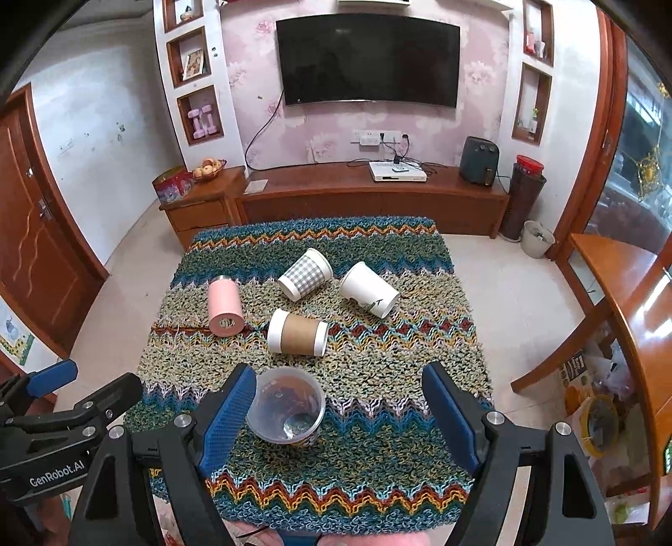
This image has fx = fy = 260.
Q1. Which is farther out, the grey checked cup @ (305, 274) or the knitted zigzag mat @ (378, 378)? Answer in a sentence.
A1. Seen from the camera, of the grey checked cup @ (305, 274) and the knitted zigzag mat @ (378, 378) the further one is the grey checked cup.

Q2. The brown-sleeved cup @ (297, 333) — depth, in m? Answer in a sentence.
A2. The distance between the lens and the brown-sleeved cup @ (297, 333) is 0.375 m.

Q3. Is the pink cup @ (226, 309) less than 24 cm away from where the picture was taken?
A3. No.

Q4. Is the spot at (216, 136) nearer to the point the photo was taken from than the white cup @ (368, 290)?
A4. No.

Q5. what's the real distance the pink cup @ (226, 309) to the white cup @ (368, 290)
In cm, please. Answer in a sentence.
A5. The straight-line distance between the pink cup @ (226, 309) and the white cup @ (368, 290) is 24.1 cm.

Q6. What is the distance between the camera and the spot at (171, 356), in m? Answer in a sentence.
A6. The spot at (171, 356) has a depth from the camera of 0.418 m.

